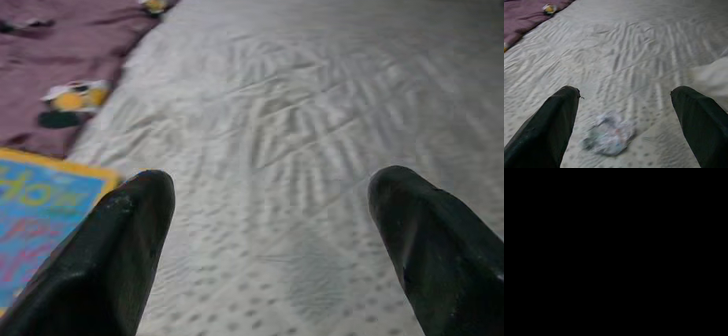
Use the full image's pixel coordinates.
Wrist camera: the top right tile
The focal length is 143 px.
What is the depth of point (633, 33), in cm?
64.1
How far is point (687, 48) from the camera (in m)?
0.537
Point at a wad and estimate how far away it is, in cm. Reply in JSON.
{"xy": [608, 134], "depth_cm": 27.3}
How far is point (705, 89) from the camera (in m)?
0.308
